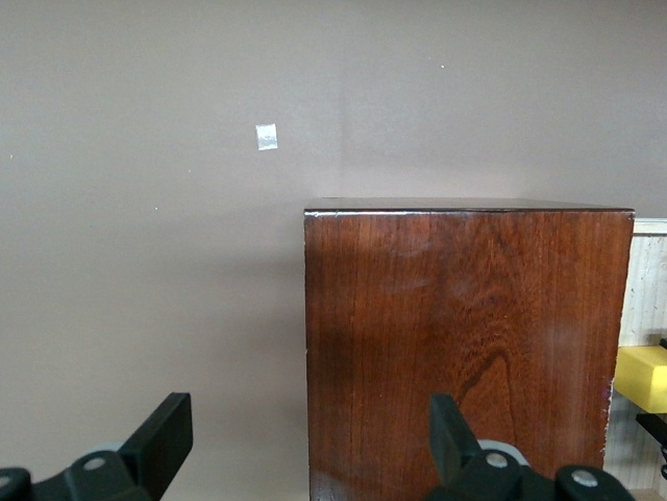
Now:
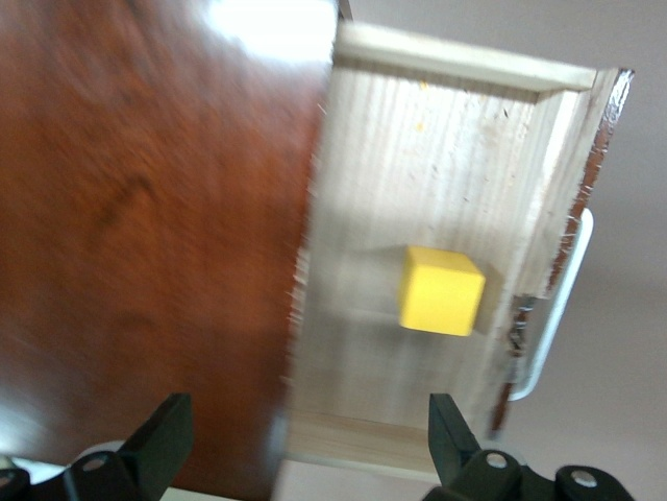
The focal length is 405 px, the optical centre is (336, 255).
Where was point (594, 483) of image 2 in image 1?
on the gripper
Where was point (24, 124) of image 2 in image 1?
[417, 328]
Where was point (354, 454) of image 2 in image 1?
out of view
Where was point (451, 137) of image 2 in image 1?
[641, 267]
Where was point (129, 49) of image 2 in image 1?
[498, 270]
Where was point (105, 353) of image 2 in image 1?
hidden
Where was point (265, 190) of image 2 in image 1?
[587, 343]
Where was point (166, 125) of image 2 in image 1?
[520, 313]
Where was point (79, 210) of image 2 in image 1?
[451, 379]
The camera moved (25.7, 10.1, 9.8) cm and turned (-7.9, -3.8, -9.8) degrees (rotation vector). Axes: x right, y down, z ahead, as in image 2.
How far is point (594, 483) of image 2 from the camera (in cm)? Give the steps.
Same point in image 1: it moves with the camera, so can't triangulate
Depth ≈ 9.2 cm
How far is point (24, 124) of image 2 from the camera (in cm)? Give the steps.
Same point in image 1: (417, 328)
Lens distortion: small
Corrected for the turn = (417, 328) rotated by (7.9, 3.8, 9.8) degrees = (435, 287)
Disparity in x = 435 - 24 = 411 px
Pixels from centre = 435 - 336 = 99 px
Depth = (focal length * move right - pixels from centre * move ahead) / disparity = (405 * 25.7 - 99 * 9.8) / 411 = (10408.5 - 970.2) / 411 = 9438.3 / 411 = 23.0 cm
